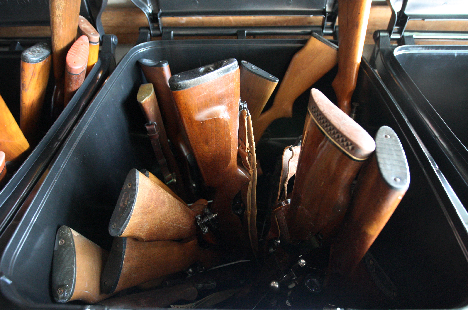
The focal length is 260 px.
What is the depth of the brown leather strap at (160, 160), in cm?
77.8
